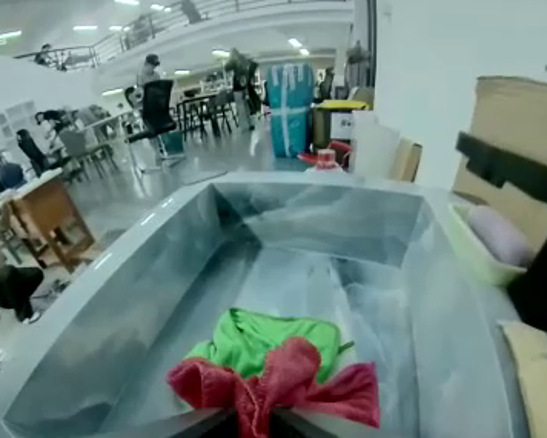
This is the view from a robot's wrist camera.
Range to the green towel near column 265, row 341? Use a full sentence. -> The image puts the green towel near column 265, row 341 at a depth of 24.6 cm.
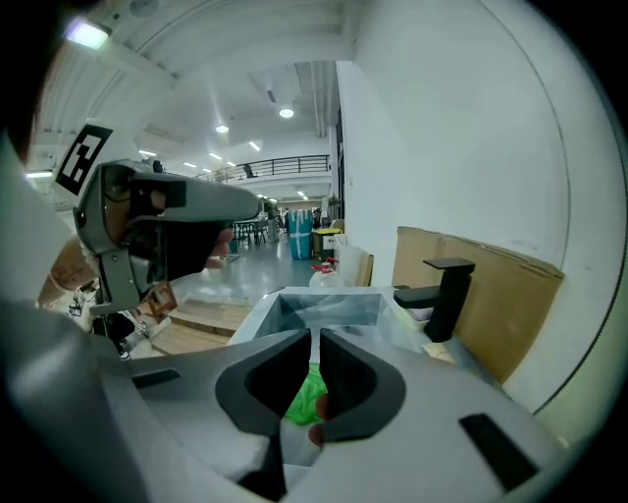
Range to the sink near column 323, row 305? Use a full sentence. -> The image puts the sink near column 323, row 305 at a depth of 47.0 cm.
